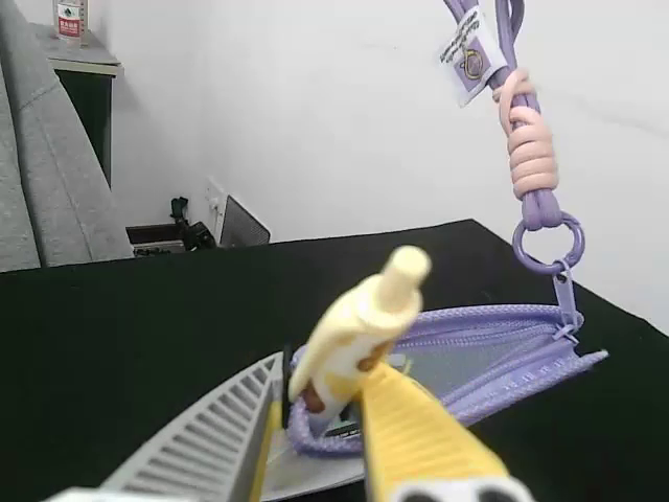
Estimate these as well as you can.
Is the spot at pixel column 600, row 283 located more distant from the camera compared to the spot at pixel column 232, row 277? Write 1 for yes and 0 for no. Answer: 1
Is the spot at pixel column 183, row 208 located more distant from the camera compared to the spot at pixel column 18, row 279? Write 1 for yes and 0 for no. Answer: 1
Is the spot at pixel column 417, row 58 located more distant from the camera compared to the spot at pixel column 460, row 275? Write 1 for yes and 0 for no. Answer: 1
